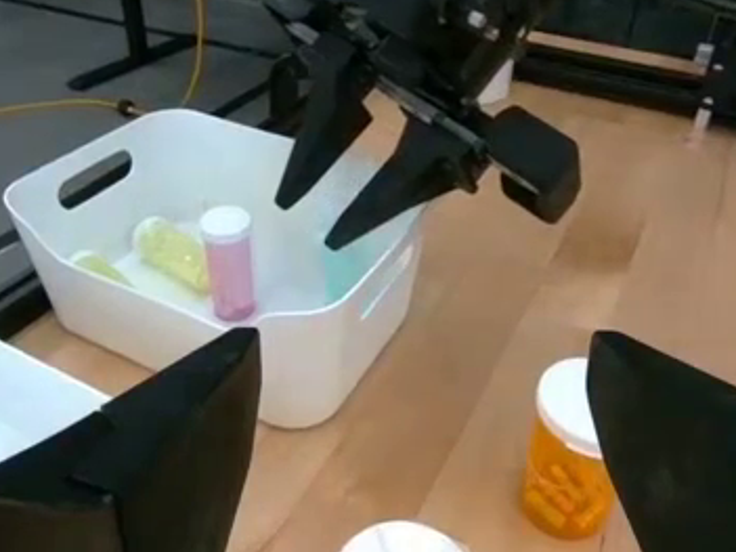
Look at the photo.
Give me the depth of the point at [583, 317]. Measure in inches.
15.8 in.

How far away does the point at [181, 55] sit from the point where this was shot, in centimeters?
310.5 cm.

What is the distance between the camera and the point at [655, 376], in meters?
0.087 m.

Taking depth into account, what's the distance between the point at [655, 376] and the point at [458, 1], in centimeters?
21.9 cm.

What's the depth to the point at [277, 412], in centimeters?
31.9 cm.

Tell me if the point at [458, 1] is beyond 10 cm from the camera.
Yes.

